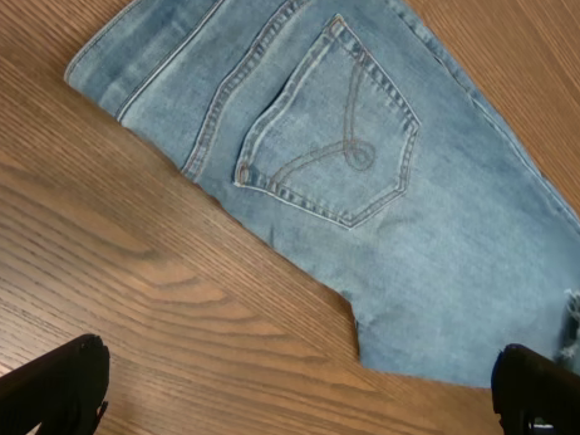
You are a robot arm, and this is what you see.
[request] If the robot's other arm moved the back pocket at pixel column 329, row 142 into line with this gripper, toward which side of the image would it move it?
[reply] left
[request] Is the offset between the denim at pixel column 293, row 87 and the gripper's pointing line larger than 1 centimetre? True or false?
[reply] true
